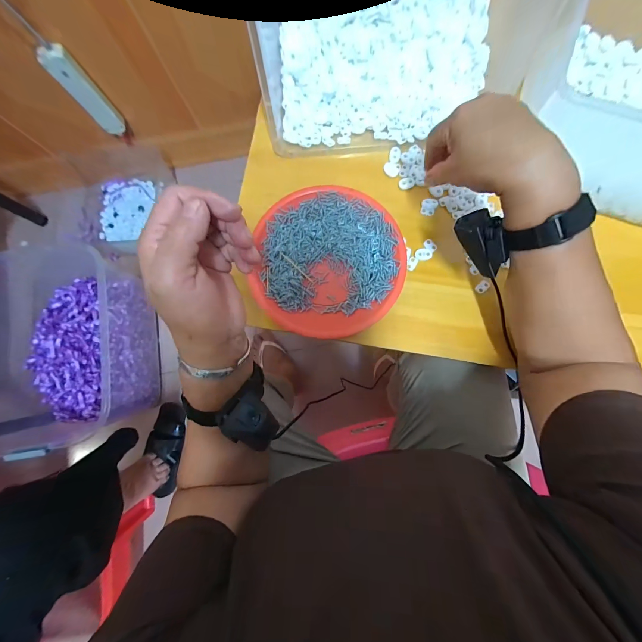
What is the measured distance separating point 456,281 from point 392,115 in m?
0.246

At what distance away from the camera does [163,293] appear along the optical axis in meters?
0.166

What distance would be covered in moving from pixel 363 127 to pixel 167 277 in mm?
365

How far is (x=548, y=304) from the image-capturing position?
0.892 feet

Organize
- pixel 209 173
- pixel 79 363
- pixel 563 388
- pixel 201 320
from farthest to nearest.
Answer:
1. pixel 209 173
2. pixel 79 363
3. pixel 563 388
4. pixel 201 320

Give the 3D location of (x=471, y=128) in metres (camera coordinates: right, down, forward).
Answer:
(0.132, -0.169, 0.242)

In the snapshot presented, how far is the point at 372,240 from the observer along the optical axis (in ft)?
1.168

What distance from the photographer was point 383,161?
38.8 centimetres

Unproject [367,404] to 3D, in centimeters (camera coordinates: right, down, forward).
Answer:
(11.9, 21.3, 70.7)

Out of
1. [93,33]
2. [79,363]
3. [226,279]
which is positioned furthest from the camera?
[79,363]

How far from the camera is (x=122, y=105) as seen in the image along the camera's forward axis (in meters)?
0.743

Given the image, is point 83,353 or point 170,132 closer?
point 83,353

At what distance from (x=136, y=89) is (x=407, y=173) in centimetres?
79.0

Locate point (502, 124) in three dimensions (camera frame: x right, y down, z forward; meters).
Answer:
(0.151, -0.163, 0.229)

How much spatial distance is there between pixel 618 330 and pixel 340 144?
381 millimetres

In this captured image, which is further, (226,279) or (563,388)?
(563,388)

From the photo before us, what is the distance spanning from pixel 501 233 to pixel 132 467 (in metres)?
0.958

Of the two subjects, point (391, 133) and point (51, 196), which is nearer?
point (391, 133)

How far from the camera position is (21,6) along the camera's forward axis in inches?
19.80

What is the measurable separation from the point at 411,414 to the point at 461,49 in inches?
19.64

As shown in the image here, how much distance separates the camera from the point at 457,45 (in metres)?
0.352

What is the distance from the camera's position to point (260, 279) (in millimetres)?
349

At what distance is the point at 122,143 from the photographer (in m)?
0.841
